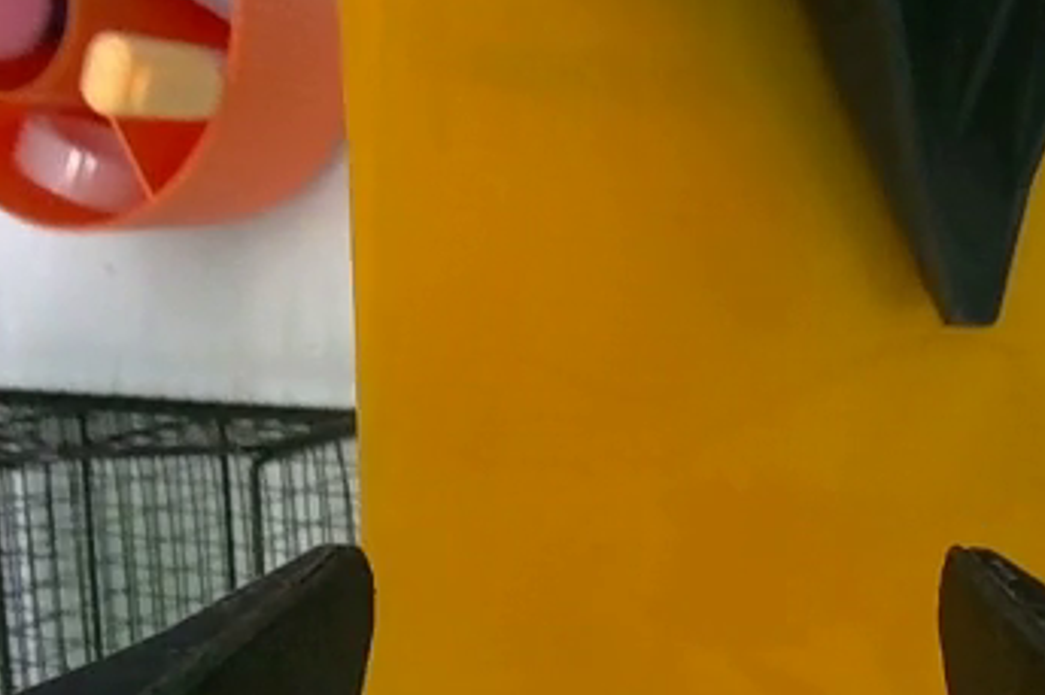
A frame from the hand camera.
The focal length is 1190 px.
Q1. Of the yellow marker at (132, 74) and the thin yellow folder, which is a longer way from the camera?
A1. the yellow marker

Q2. Can you estimate how long the yellow marker at (132, 74) is?
A2. 4.3 cm

Q3. How broad is the yellow marker at (132, 74)?
A3. 2.4 cm

